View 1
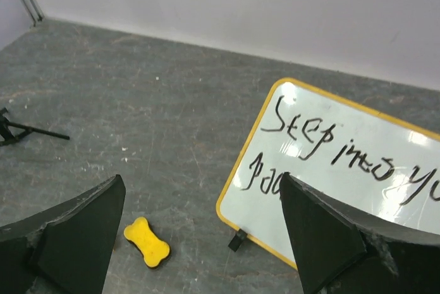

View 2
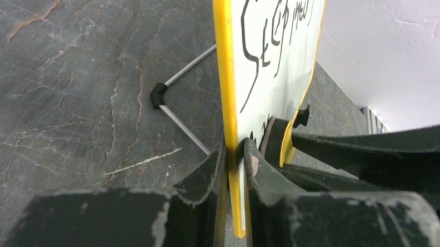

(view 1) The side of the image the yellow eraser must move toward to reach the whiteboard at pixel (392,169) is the right.
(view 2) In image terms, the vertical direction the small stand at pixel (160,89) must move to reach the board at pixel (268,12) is up.
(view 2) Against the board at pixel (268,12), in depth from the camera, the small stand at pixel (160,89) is farther.
